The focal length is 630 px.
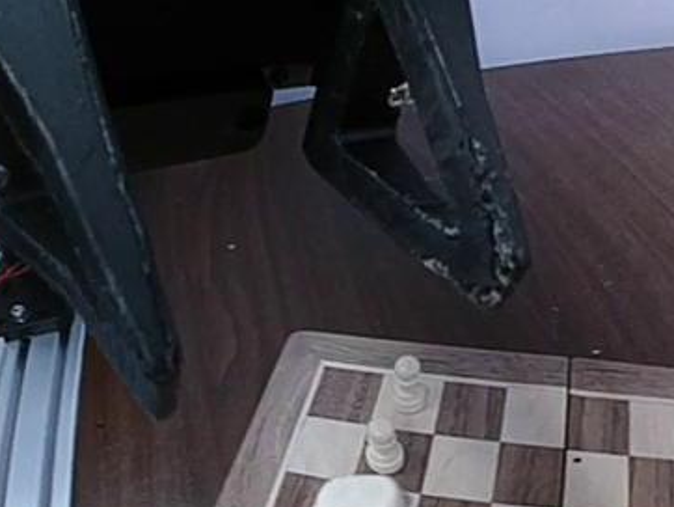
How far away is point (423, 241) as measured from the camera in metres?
0.12

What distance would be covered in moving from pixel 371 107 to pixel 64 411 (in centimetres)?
28.2

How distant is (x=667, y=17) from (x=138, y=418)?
0.74m

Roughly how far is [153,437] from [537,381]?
0.20 meters

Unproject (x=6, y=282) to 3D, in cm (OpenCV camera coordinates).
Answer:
(-23.6, 2.0, 41.0)

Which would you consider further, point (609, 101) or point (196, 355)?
point (609, 101)

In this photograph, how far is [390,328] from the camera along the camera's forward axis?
356mm

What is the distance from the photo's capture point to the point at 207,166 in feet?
1.70

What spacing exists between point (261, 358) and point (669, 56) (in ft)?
1.84

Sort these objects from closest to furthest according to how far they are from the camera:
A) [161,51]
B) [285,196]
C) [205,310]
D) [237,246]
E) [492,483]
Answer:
[161,51]
[492,483]
[205,310]
[237,246]
[285,196]

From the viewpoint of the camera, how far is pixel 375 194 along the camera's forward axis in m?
0.13

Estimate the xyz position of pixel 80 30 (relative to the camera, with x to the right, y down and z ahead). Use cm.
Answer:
(-3.7, -3.2, 8.3)

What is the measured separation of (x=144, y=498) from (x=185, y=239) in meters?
0.20

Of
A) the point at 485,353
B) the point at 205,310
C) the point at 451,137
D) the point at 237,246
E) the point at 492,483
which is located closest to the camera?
the point at 451,137

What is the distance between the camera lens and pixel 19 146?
109mm

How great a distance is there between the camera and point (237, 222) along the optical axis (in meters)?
0.45

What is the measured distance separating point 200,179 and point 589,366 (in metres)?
0.34

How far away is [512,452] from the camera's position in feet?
0.84

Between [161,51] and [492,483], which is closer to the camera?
[161,51]

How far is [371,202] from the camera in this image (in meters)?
0.13

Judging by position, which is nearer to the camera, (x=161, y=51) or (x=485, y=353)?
(x=161, y=51)

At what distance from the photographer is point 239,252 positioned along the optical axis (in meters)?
0.42

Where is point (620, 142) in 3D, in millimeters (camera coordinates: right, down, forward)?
(234, -93, 482)
